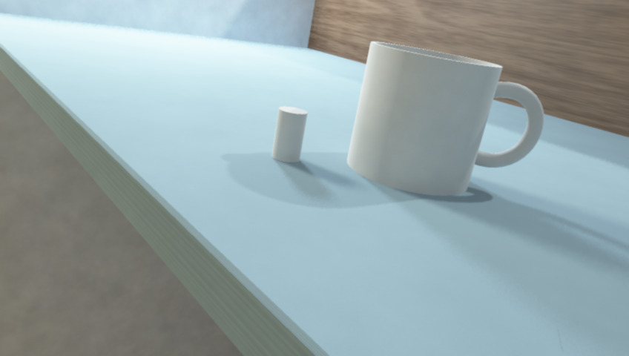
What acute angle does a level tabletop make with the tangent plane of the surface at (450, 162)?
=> 90°
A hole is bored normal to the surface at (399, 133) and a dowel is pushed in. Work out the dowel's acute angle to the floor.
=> 0°
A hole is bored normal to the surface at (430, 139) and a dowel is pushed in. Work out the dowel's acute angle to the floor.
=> 0°
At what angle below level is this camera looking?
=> 19°
